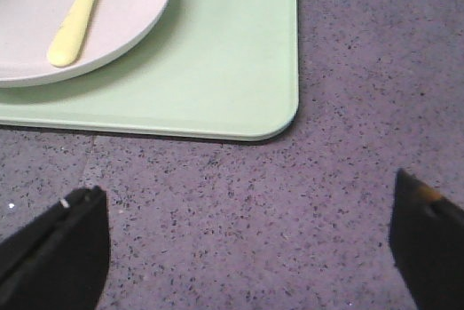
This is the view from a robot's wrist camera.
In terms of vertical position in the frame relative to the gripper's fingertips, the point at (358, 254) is further down.
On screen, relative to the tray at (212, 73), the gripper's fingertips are lower.
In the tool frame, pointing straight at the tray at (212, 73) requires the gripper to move down.
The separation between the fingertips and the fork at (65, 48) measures 0.289 metres.
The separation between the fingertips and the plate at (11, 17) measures 0.355 metres.
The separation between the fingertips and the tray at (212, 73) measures 0.233 metres.
